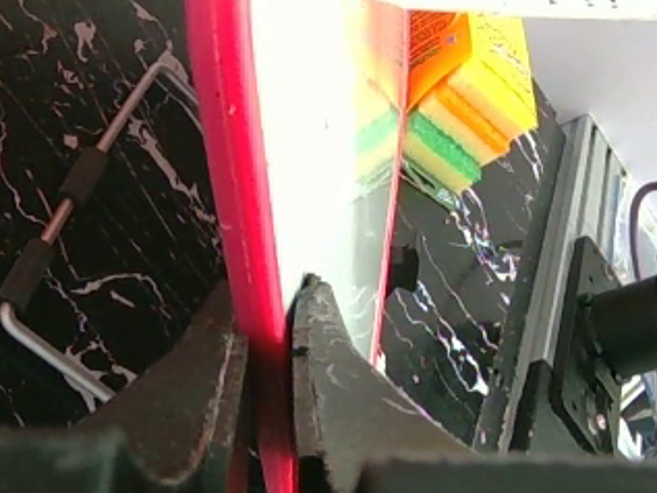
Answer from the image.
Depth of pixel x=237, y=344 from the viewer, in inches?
4.5 inches
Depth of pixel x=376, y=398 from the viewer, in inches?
3.8 inches
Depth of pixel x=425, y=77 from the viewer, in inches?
18.5 inches
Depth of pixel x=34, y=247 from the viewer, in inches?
10.8 inches
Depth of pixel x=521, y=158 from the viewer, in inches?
25.9 inches
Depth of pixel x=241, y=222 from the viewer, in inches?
3.9 inches
